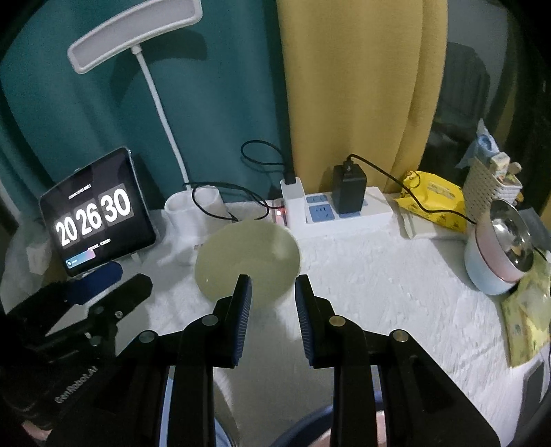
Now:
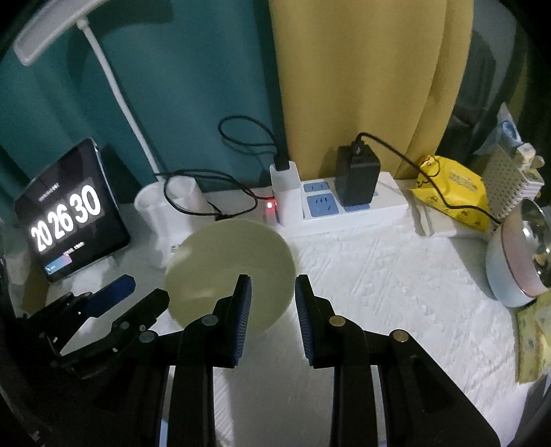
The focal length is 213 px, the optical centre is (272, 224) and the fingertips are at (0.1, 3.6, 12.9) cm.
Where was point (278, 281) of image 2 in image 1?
[284, 270]
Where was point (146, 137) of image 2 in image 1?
[181, 152]
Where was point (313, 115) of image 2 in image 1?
[314, 140]
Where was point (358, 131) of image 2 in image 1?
[348, 153]
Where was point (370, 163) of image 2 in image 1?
[358, 178]
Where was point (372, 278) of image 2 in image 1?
[363, 270]
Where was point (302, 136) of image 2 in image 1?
[305, 157]
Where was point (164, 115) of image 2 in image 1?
[197, 135]
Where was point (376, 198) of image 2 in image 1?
[366, 208]
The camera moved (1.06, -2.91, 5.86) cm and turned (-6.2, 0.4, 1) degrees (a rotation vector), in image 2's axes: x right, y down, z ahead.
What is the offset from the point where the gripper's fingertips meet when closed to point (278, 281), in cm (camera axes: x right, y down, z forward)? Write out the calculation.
Match in image 1: (284, 270)
Lens distortion: small
Without the rotation = (284, 270) rotated by (6.2, -0.4, -1) degrees = (283, 246)
Shift in y = 246 - 281 = -35 px
Pixels from centre = 246 - 224 = 22 px
Depth = (focal length * move down - pixels from centre * move ahead) / shift = (213 * (-2.91) - 22 * 5.86) / (-35) = (-619.83 - 128.92) / (-35) = -748.75 / (-35) = 21.4 cm
Right of the camera = (x - centre x) * depth / focal length = (278 - 272) * 21.4 / 213 = 0.6 cm
Down from the camera = (y - centre y) * depth / focal length = (281 - 224) * 21.4 / 213 = 5.7 cm
From the fingertips = (right, down, depth) - fingertips = (0.6, 5.7, 21.4) - (0.1, 3.6, 12.9) = (0.5, 2.1, 8.5) cm
Between the fingers? no
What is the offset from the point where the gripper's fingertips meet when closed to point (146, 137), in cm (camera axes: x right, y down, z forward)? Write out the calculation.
Match in image 1: (181, 152)
Lens distortion: too large to triangulate
Estimated depth ~ 20.6 cm
Right of the camera ~ -15.0 cm
Down from the camera ~ -10.3 cm
From the fingertips = (right, down, depth) - fingertips = (-15.0, -10.3, 20.6) - (0.1, 3.6, 12.9) = (-15.1, -13.9, 7.7) cm
Between the fingers? no
